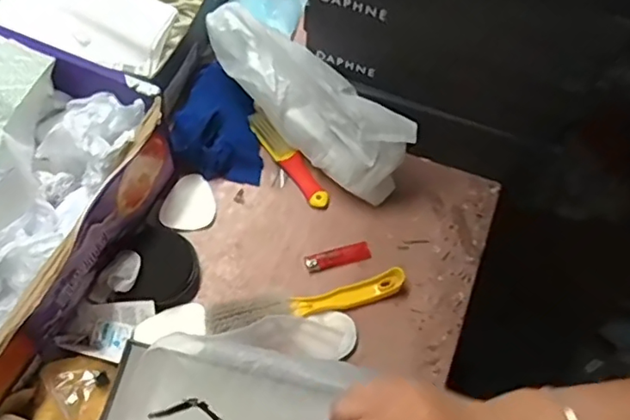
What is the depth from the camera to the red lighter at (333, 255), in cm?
70.2
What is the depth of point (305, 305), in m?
0.643
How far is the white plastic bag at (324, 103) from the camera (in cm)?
68.9
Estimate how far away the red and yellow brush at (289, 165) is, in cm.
74.6
